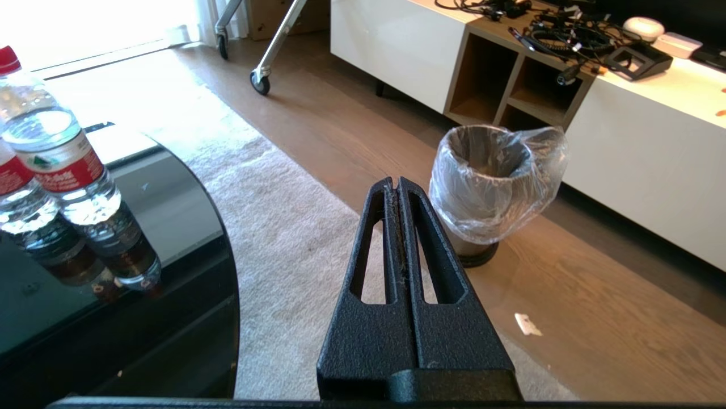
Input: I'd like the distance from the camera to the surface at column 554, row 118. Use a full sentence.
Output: From where the picture was taken, the surface at column 554, row 118 is about 0.994 m away.
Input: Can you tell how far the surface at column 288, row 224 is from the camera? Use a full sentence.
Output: The surface at column 288, row 224 has a depth from the camera of 1.038 m.
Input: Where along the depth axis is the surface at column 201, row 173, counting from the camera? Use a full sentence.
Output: The surface at column 201, row 173 lies at roughly 1.156 m from the camera.
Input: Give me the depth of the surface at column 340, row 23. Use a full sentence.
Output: The surface at column 340, row 23 sits 1.447 m from the camera.
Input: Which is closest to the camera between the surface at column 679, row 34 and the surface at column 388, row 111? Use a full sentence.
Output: Comparing the surface at column 679, row 34 with the surface at column 388, row 111, the nearer to the camera is the surface at column 679, row 34.
